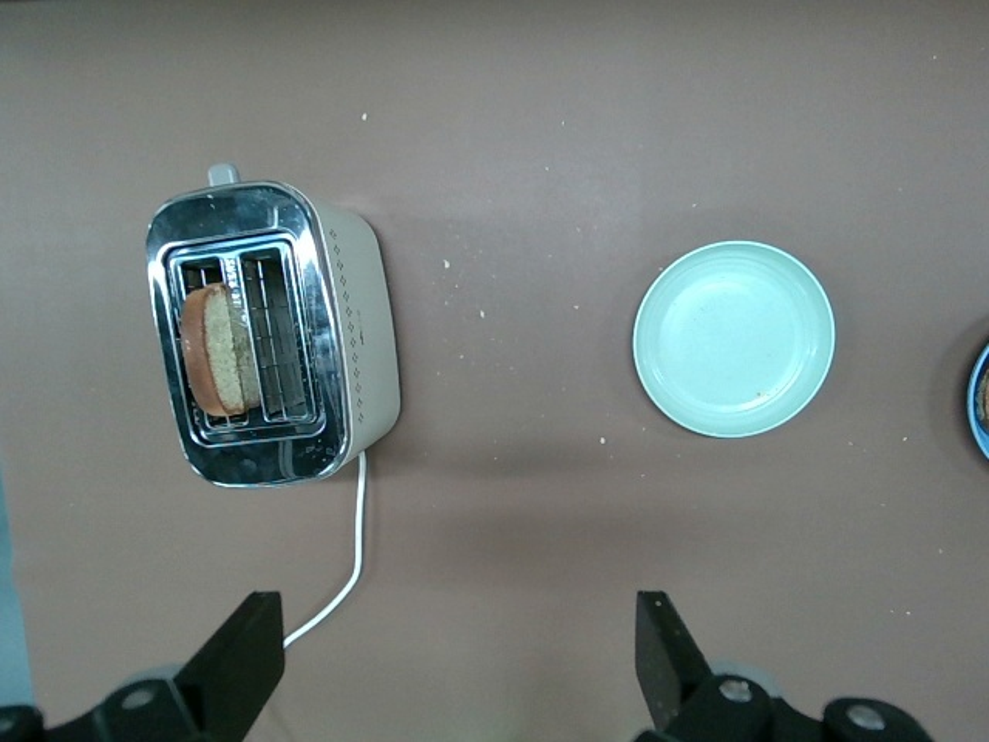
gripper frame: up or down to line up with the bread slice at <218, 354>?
Up
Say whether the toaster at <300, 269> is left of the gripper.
Yes
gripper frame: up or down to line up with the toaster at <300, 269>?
Up
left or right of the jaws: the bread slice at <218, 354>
Left
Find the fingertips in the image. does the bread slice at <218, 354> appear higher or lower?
Higher
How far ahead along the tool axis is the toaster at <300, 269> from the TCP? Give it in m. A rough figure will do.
Approximately 0.32 m
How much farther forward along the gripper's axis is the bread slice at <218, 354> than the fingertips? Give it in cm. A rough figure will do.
Approximately 29 cm
